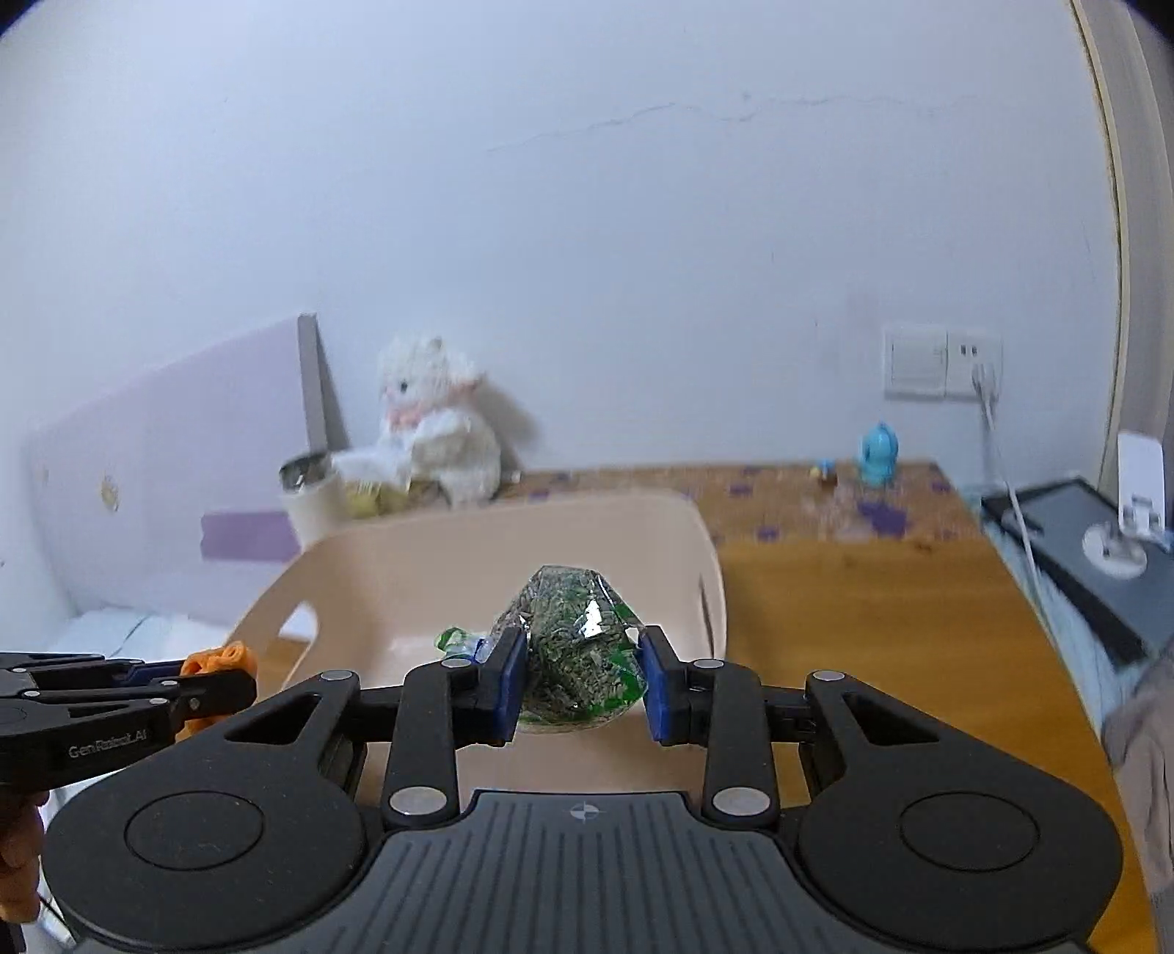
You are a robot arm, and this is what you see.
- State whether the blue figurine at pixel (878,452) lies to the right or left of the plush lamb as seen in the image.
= right
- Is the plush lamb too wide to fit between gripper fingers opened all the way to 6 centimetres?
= yes
